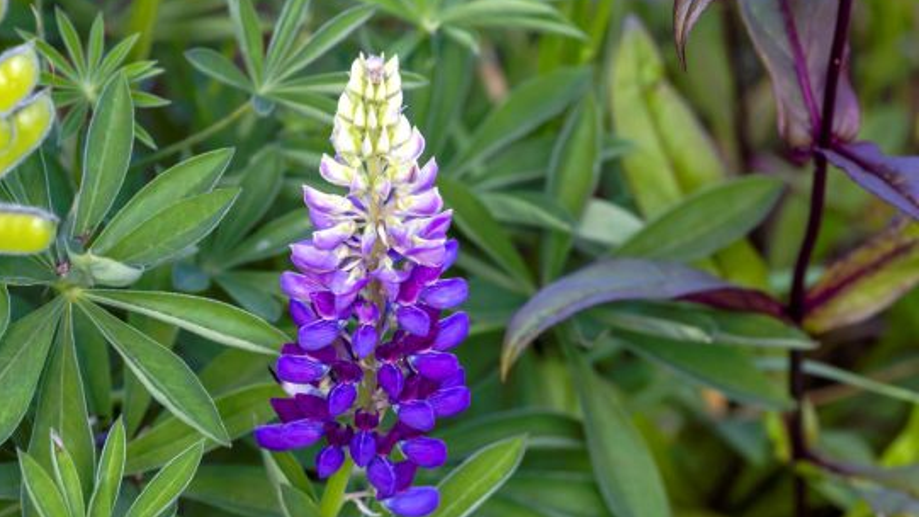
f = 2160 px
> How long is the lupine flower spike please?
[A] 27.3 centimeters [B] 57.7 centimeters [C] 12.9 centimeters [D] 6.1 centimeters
C
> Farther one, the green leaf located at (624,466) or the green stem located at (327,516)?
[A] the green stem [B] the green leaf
B
